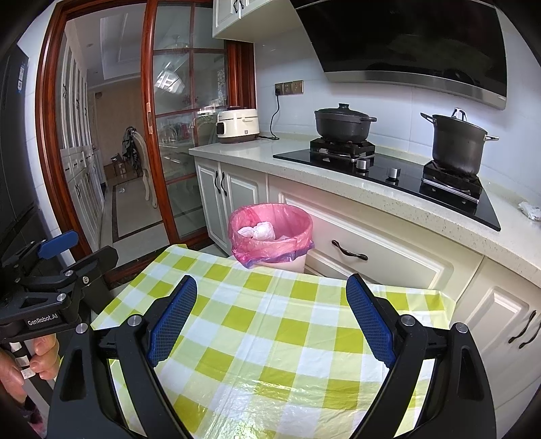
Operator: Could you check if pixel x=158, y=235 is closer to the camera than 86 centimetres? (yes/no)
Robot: no
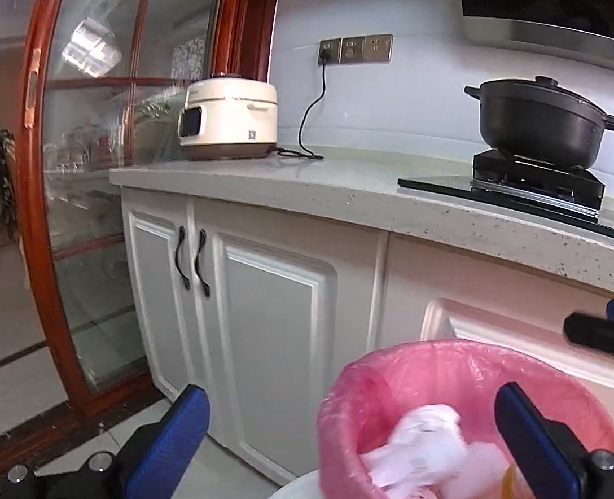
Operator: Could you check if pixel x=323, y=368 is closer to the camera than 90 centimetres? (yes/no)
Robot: yes
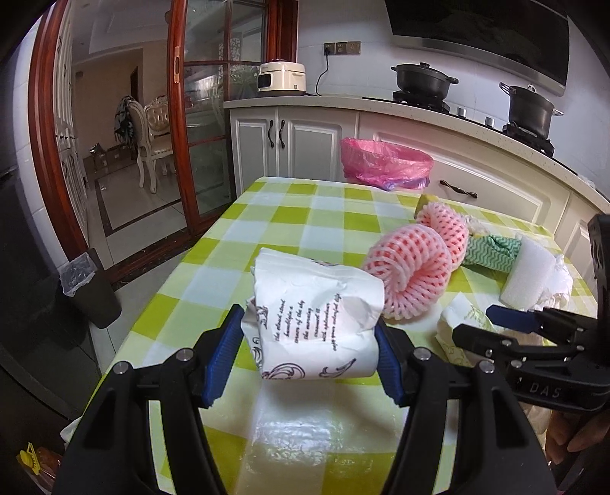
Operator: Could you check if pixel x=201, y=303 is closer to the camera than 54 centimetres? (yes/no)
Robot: yes
